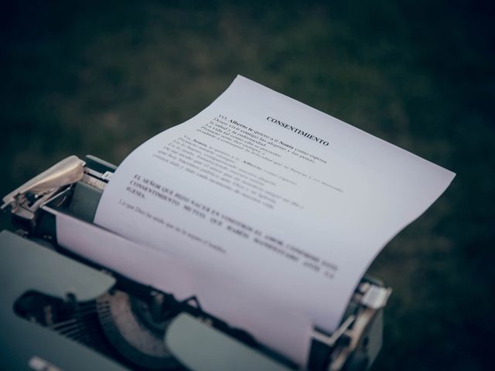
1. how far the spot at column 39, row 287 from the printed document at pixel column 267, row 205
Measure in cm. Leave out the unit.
15.5
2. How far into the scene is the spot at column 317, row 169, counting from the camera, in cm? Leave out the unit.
56.0
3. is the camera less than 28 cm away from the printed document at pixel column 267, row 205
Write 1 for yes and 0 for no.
0
